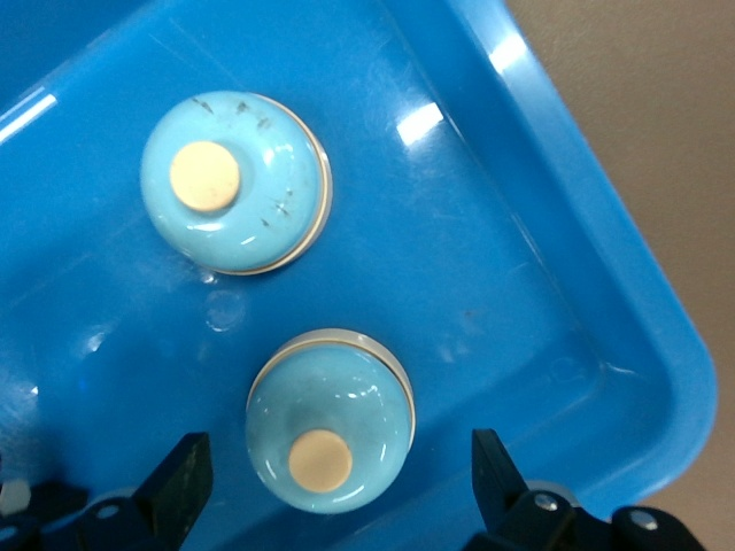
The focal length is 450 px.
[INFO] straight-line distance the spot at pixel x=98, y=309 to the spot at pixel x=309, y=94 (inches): 4.8
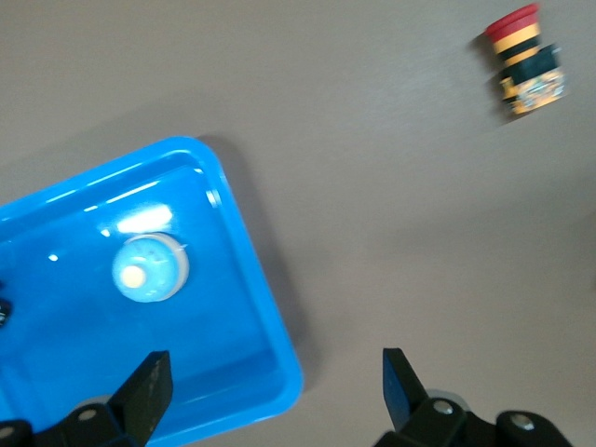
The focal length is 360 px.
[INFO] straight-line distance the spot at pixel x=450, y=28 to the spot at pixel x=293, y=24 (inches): 5.3
